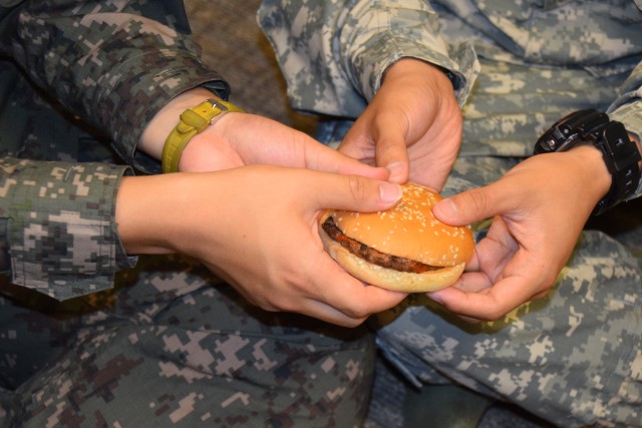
The depth of the bottom bun at pixel column 390, row 274 is 0.646 m.
The hamburger sits 0.644 m from the camera.
Between point column 362, row 16 and point column 90, row 265, the one more in the foreground is point column 90, row 265.
Along the camera's viewing axis, the top bun at pixel column 409, row 230 is 0.646 m out.
The beef patty appears at a camera distance of 0.654 m.
